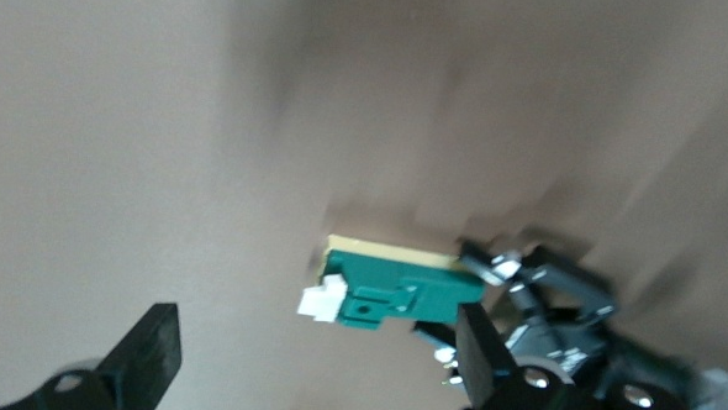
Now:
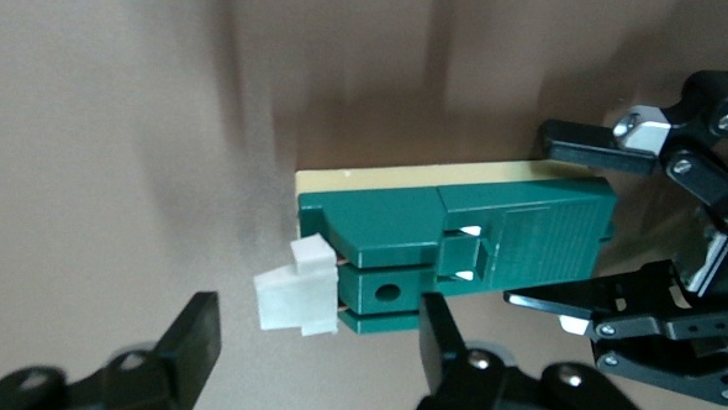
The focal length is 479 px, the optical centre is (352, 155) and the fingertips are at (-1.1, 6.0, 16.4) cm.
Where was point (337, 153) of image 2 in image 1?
[354, 230]
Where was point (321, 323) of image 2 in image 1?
[326, 317]
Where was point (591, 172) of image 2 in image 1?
[479, 272]
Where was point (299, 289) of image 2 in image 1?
[322, 299]
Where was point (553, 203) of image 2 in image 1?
[453, 285]
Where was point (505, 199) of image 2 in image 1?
[431, 277]
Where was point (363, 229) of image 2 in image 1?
[360, 276]
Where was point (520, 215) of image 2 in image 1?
[436, 287]
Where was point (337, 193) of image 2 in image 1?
[351, 253]
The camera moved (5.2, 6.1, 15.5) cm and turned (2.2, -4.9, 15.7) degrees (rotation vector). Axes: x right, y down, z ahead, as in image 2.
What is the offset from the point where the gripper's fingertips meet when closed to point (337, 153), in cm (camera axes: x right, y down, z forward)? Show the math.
Same point in image 1: (354, 230)
Lens distortion: small
Without the rotation = (354, 230) rotated by (-2.2, 4.9, -15.7) degrees = (418, 240)
Parallax in y = 240 − 153 = 87 px
Pixels from centre = 240 − 155 = 85 px
Depth = (focal length × move down − pixels from centre × move ahead) ÷ parallax = (479 × 6.1 − 85 × 15.5) ÷ 87 = (2921.9 − 1317.5) ÷ 87 = 1604.4 ÷ 87 = 18.4 cm
Right of the camera = (x − centre x) × depth ÷ focal length = (337 − 352) × 18.4 ÷ 479 = -0.6 cm
Down from the camera = (y − centre y) × depth ÷ focal length = (153 − 155) × 18.4 ÷ 479 = -0.1 cm
From the fingertips = (right, down, depth) − fingertips = (-0.6, -0.1, 18.4) − (-1.1, 6.0, 16.4) = (0.5, -6.1, 2.0) cm
Would closing now pinch that exact spot? no
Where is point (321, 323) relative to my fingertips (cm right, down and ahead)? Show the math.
Same point in image 1: (326, 317)
Lens distortion: small
Without the rotation = (326, 317) rotated by (-2.2, 4.9, -15.7) degrees = (415, 333)
Parallax in x = 415 − 321 = 94 px
Pixels from centre = 415 − 352 = 63 px
Depth = (focal length × move right − pixels from centre × move ahead) ÷ parallax = (479 × 5.2 − 63 × 15.5) ÷ 94 = (2490.8 − 976.5) ÷ 94 = 1514.3 ÷ 94 = 16.1 cm
Right of the camera = (x − centre x) × depth ÷ focal length = (321 − 352) × 16.1 ÷ 479 = -1.0 cm
Down from the camera = (y − centre y) × depth ÷ focal length = (323 − 155) × 16.1 ÷ 479 = 5.6 cm
From the fingertips = (right, down, depth) − fingertips = (-1.0, 5.6, 16.1) − (-1.1, 6.0, 16.4) = (0.1, -0.4, -0.3) cm
Would closing now pinch that exact spot? yes
